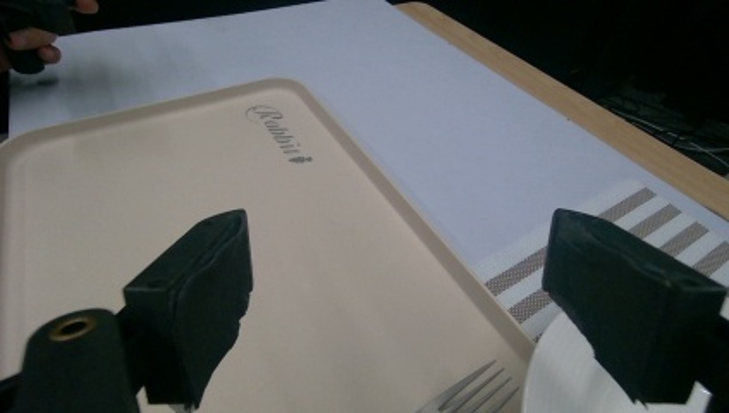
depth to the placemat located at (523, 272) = 26.6 centimeters
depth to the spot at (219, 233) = 8.0 centimeters
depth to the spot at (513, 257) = 27.5 centimeters
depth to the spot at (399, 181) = 32.2 centimeters
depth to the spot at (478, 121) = 39.2 centimeters
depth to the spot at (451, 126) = 38.2 centimeters
